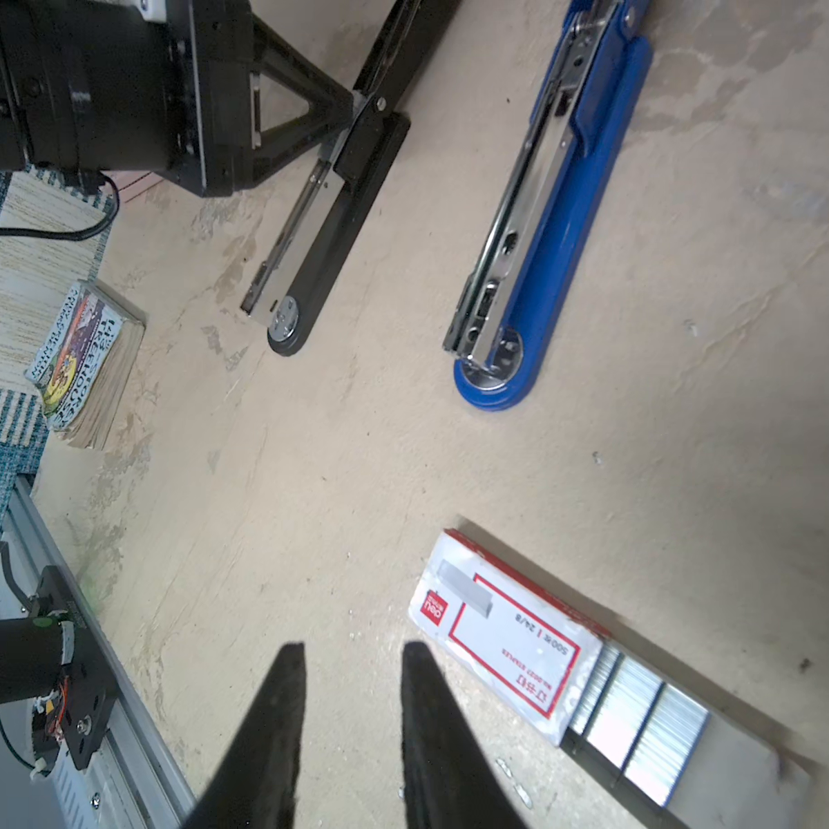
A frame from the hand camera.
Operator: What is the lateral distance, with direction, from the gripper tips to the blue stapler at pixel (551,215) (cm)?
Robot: right 8.6 cm
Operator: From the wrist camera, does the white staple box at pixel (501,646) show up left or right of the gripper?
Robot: right
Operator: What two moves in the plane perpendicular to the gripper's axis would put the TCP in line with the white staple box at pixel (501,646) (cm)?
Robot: right 5.7 cm; down 6.5 cm
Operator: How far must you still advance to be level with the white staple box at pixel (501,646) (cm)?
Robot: 5.6 cm
